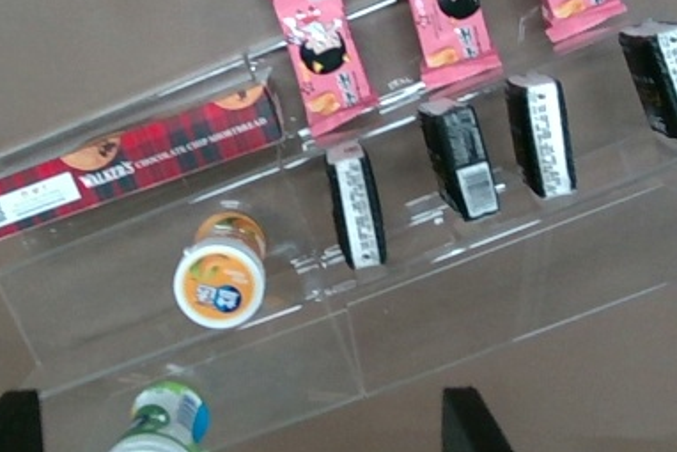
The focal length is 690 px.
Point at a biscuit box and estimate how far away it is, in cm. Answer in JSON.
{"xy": [116, 169], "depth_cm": 46.6}
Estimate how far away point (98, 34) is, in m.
0.560
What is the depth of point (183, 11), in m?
0.556
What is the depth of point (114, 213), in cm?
58.0
